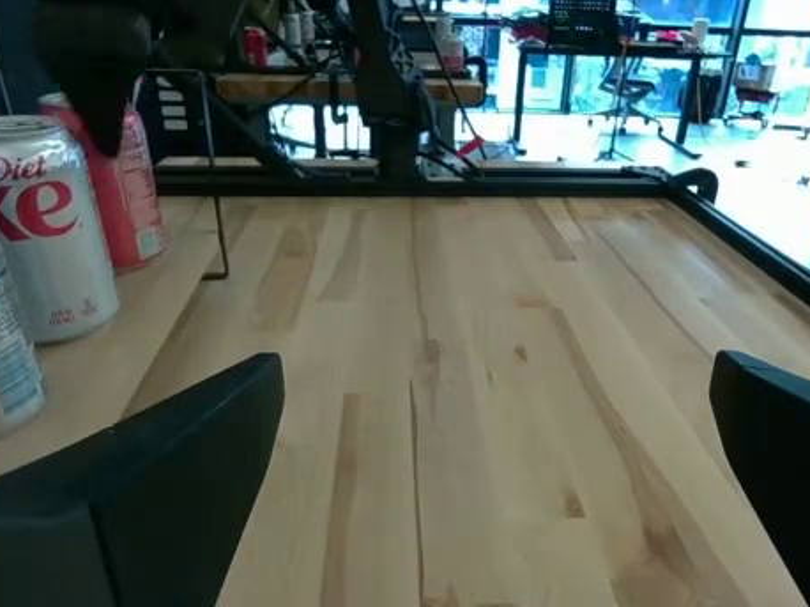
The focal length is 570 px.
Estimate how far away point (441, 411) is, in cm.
37.4
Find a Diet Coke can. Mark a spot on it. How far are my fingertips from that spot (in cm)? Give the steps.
Where the fingertips would meet: pixel (504, 387), depth ≈ 10.9 cm
Diet Coke can: pixel (41, 218), depth ≈ 29.9 cm
Ahead = object depth - fingertip depth = 29.9 - 10.9 = 19.0 cm
Right of the fingertips ≈ -22.5 cm
Down from the fingertips ≈ -5.6 cm
Total distance = √(ahead² + right² + down²) = √(19.0² + (-22.5)² + (-5.6)²) = 30.0 cm
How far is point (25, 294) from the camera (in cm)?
30.7
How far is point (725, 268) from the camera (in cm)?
59.3
